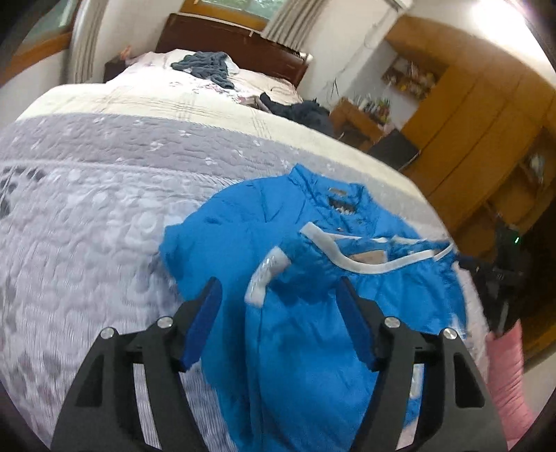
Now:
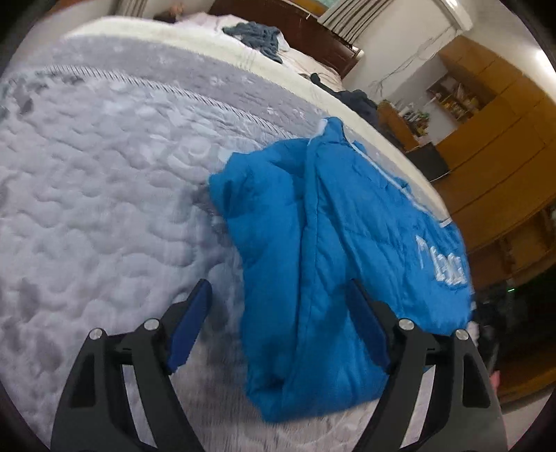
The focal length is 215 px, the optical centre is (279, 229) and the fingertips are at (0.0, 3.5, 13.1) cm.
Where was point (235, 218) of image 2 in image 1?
[179, 280]
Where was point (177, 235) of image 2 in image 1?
[144, 301]
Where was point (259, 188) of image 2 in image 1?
[187, 254]
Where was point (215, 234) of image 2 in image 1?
[172, 294]
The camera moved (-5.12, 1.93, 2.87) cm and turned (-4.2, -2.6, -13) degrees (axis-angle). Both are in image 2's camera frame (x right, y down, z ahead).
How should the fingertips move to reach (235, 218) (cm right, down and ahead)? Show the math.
Same point in image 1: (179, 280)
Lens distortion: too large to triangulate
Depth ≈ 13.1 cm
Right of the camera = (x - centre x) × depth / focal length = (235 - 279) × 13.1 / 215 = -2.7 cm
Down from the camera = (y - centre y) × depth / focal length = (218 - 229) × 13.1 / 215 = -0.7 cm
From the fingertips = (right, down, depth) - fingertips = (-2.7, -0.7, 13.1) - (0.0, 3.5, 13.1) = (-2.7, -4.2, 0.0) cm
Between the fingers? no
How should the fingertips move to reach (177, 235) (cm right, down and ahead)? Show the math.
Same point in image 1: (144, 301)
Lens distortion: too large to triangulate
Depth ≈ 12.5 cm
Right of the camera ≈ -6.4 cm
Down from the camera ≈ 0.4 cm
From the fingertips = (right, down, depth) - fingertips = (-6.4, 0.4, 12.5) - (0.0, 3.5, 13.1) = (-6.4, -3.1, -0.6) cm
Between the fingers? no
